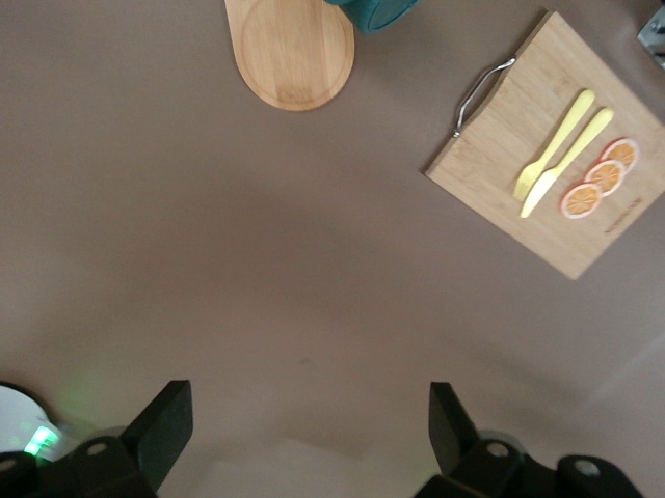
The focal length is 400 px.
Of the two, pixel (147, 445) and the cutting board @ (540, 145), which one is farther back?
The cutting board @ (540, 145)
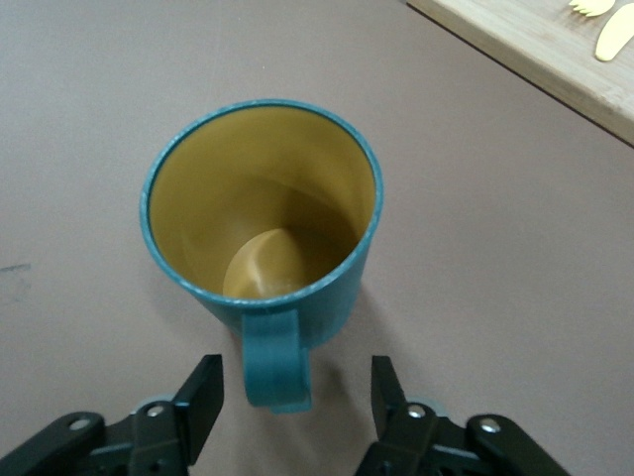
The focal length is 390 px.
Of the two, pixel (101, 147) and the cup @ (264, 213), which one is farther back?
Pixel (101, 147)
